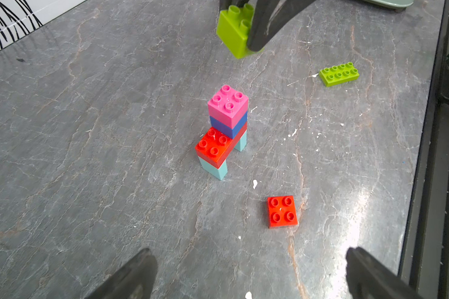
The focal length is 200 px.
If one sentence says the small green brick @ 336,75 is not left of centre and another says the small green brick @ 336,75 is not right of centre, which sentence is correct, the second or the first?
the first

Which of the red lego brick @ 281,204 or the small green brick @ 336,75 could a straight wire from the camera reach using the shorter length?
the red lego brick

